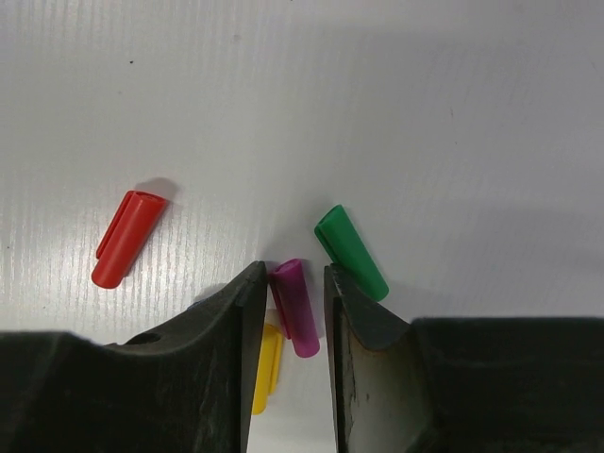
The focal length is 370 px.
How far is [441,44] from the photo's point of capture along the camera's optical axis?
129mm

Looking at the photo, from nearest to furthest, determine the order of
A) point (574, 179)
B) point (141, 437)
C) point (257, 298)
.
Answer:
1. point (141, 437)
2. point (257, 298)
3. point (574, 179)

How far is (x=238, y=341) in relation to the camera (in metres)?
0.092

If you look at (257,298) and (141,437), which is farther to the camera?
(257,298)

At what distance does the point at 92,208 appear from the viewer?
0.459 feet

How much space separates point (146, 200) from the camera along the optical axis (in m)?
0.133

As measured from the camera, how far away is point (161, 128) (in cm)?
13.3

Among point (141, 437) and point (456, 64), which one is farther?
point (456, 64)

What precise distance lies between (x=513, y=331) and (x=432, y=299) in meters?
0.123

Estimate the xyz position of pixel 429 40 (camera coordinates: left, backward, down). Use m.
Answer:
(-0.042, -0.129, -0.064)

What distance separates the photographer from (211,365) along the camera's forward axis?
0.071 m

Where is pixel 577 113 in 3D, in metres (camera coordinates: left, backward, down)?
(-0.101, -0.138, -0.042)

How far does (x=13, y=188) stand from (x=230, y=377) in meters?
0.116

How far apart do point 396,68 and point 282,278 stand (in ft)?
0.291

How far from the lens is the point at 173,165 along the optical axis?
0.449ft

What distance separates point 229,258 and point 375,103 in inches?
3.19

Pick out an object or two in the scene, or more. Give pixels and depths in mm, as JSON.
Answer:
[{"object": "yellow cap", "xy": [268, 368], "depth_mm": 159}, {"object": "magenta cap", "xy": [294, 307], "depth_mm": 151}, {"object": "red cap", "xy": [127, 238], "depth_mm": 137}, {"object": "green cap", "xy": [352, 253], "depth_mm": 142}]

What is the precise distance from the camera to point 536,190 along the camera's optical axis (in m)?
0.146
